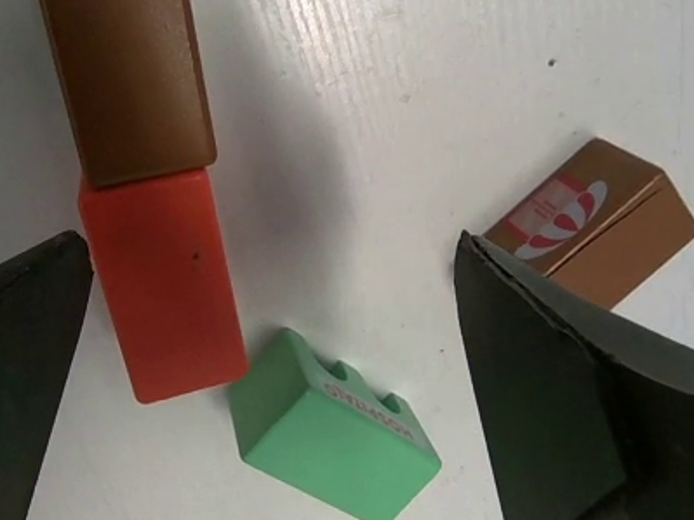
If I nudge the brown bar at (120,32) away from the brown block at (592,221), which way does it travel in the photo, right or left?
left
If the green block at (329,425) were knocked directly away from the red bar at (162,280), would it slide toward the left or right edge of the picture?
right
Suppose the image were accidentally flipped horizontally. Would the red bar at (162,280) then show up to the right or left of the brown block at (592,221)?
right
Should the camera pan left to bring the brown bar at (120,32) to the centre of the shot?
yes
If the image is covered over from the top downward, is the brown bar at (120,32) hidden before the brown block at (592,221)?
yes
